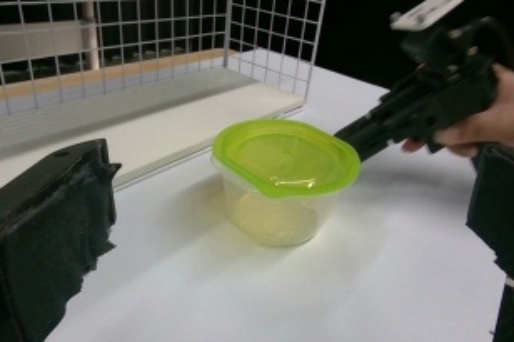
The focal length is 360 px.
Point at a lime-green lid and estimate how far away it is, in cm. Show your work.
Pixel: (284, 164)
Opposite edges: (216, 158), (359, 158)
Size in the image = 359 - 216 = 143 px
Real size ≈ 10.6 cm
Depth = focal length × real size / size in the image = 360 × 10.6 / 143 = 26.7 cm
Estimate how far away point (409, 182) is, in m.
0.37
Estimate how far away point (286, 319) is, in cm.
21.4
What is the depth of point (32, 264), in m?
0.06
